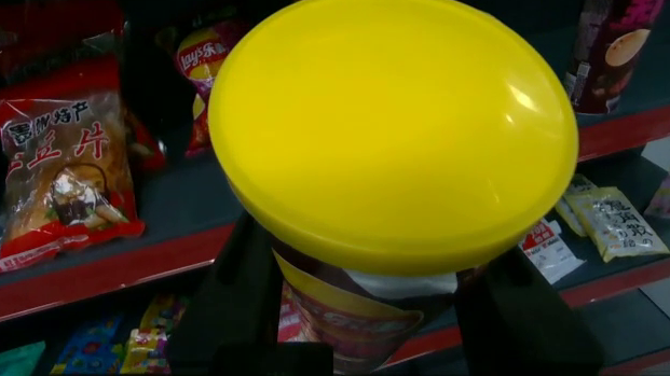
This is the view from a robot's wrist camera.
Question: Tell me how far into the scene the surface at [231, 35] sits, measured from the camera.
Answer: ~520 mm

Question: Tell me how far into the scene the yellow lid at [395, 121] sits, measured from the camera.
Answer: ~78 mm

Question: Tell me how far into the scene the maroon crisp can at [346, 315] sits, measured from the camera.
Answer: ~92 mm

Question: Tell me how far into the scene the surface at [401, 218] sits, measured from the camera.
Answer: ~67 mm

